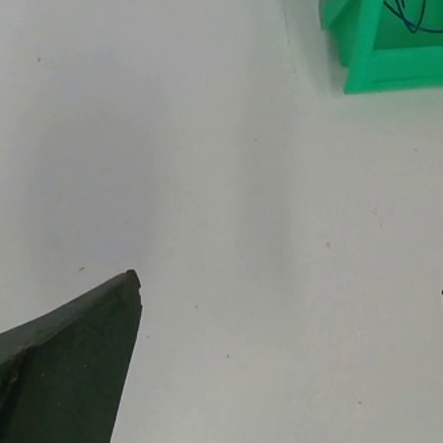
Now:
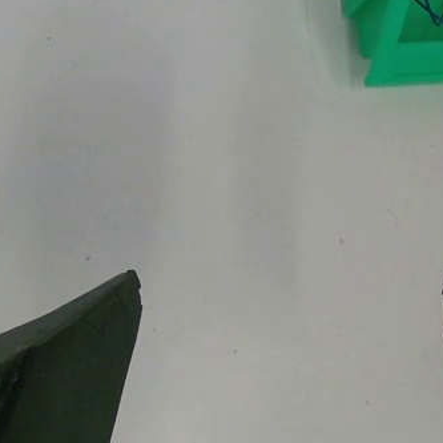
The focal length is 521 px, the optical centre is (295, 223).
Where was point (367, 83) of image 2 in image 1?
[346, 90]
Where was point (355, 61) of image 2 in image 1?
[335, 70]
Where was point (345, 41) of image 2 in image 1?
[324, 52]
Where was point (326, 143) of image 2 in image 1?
[310, 149]
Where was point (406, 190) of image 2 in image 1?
[390, 193]
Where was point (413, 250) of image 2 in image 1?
[400, 251]
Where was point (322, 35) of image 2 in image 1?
[302, 46]
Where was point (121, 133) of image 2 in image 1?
[111, 147]
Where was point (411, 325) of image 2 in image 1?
[401, 325]
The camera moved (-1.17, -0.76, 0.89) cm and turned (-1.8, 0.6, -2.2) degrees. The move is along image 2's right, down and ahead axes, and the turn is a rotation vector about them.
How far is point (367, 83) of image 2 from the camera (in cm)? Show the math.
Same point in image 1: (346, 90)
Lens distortion: small
With the camera's turn undone = (346, 90) rotated by (1.8, -0.6, 2.2) degrees = (346, 75)
Disparity in x = 346 − 367 = -21 px
Pixels from centre = 346 − 295 = 51 px
Depth = (focal length × move right − pixels from centre × move ahead) / disparity = (521 × (-1.17) − 51 × 0.89) / (-21) = (-609.57 − 45.39) / (-21) = -654.96 / (-21) = 31.2 cm
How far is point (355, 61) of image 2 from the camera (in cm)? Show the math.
Same point in image 1: (335, 70)
Lens distortion: small
With the camera's turn undone = (335, 70) rotated by (1.8, -0.6, 2.2) degrees = (336, 54)
Disparity in x = 336 − 355 = -19 px
Pixels from centre = 336 − 295 = 41 px
Depth = (focal length × move right − pixels from centre × move ahead) / disparity = (521 × (-1.17) − 41 × 0.89) / (-19) = (-609.57 − 36.49) / (-19) = -646.06 / (-19) = 34.0 cm
